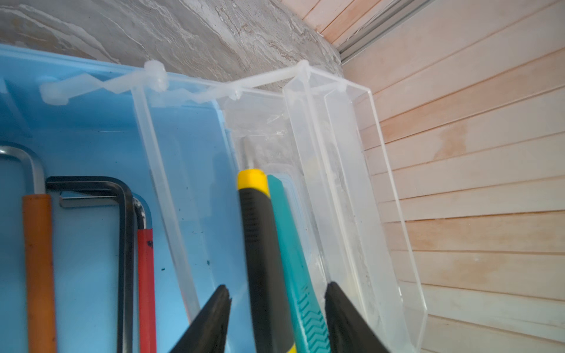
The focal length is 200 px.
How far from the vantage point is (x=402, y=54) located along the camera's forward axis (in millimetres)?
472

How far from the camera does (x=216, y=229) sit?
0.652ft

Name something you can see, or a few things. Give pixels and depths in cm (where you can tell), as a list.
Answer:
- red sleeve (146, 275): 14.8 cm
- black-and-yellow utility knife (262, 244)
- orange sleeve (38, 260)
- black hex key (122, 229): 14.1 cm
- clear tray (171, 199)

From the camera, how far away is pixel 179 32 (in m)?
0.22

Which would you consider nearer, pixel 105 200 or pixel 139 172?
pixel 105 200

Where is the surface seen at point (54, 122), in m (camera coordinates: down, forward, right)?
(-0.036, 0.127, -0.143)

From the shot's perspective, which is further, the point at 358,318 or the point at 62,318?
the point at 62,318

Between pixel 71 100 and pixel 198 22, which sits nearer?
pixel 71 100

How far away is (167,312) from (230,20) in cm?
32.5

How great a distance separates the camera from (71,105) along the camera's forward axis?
0.372ft

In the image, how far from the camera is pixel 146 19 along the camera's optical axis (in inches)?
7.63

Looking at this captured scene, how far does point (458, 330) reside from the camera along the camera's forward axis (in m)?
0.42

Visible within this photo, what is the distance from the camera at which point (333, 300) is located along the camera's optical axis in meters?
0.08

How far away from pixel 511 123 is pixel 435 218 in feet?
0.69

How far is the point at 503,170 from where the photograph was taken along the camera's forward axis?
0.37m

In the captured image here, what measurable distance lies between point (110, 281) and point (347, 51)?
0.65 m

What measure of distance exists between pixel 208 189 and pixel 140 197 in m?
0.06

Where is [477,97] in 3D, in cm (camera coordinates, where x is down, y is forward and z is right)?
(-15.7, 39.1, 39.7)
